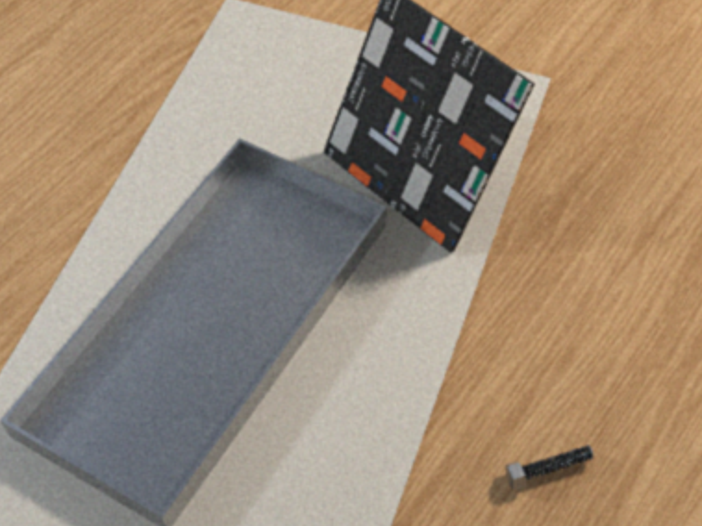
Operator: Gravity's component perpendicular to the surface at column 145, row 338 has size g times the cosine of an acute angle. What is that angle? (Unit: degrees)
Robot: 0 deg
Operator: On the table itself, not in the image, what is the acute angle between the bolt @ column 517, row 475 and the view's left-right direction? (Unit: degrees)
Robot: 18 deg
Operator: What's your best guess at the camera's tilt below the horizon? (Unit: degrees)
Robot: 56 deg
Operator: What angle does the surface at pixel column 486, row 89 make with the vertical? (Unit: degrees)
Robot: 28 deg
